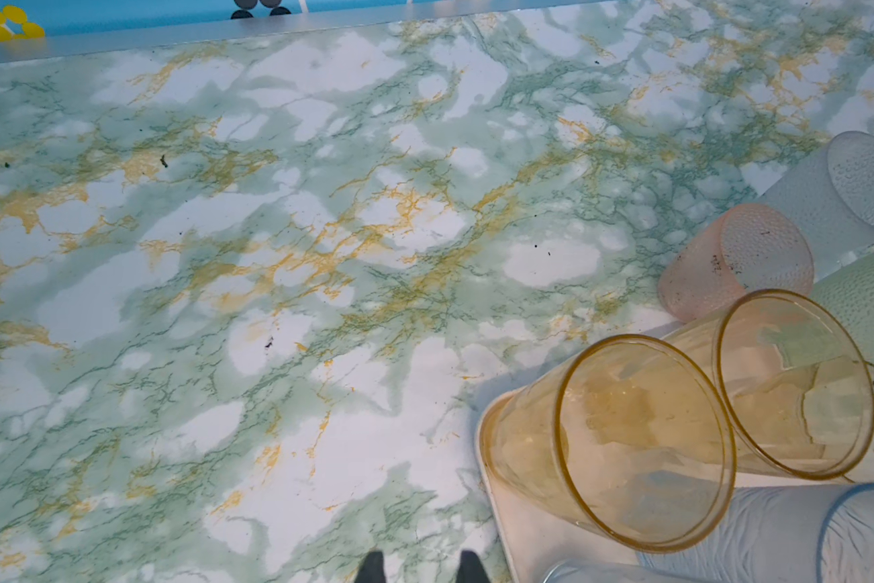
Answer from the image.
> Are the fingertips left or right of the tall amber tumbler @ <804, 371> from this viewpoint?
Left
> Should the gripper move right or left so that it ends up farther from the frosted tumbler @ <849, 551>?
Left
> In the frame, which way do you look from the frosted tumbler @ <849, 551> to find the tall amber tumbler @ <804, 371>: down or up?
Up
